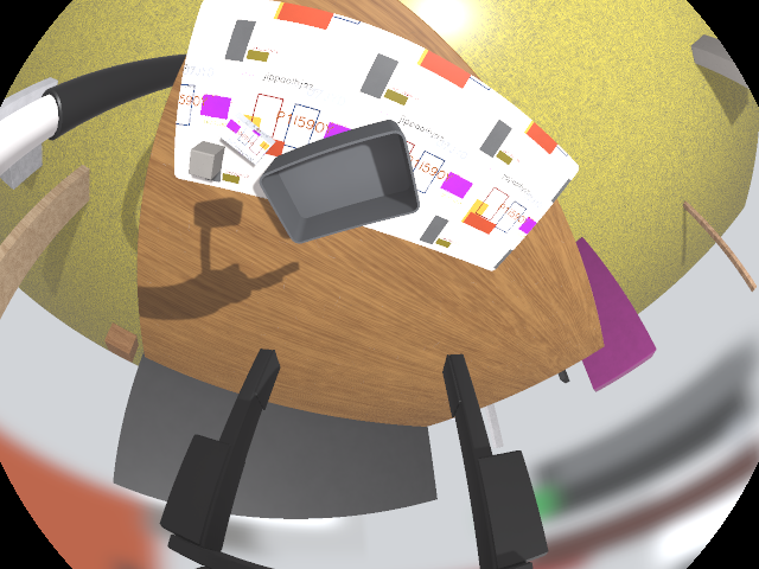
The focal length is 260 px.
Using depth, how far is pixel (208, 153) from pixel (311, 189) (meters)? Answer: 0.134
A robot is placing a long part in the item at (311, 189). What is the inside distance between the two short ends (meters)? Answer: 0.146
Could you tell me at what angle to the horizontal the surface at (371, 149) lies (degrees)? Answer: 0
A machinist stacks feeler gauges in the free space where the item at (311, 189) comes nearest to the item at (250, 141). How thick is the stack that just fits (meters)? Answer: 0.013
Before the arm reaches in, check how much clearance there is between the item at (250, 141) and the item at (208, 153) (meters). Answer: 0.014
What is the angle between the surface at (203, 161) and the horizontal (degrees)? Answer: 0
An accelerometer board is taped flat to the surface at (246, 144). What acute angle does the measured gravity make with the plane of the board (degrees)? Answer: 90
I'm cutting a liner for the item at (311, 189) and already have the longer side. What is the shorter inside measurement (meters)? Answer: 0.090
